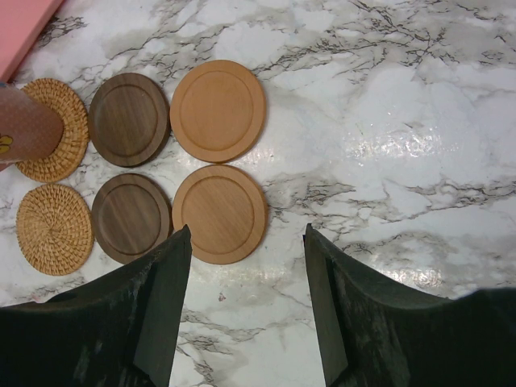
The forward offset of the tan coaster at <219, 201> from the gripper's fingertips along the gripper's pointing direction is 9.7 cm.
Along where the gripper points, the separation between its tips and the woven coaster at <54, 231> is 10.3 cm.
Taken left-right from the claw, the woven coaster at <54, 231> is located 20.9 cm to the left.
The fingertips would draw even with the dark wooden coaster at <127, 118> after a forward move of 17.0 cm.
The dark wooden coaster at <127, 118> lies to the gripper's left.
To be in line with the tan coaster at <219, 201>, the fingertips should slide 2.9 cm to the left.
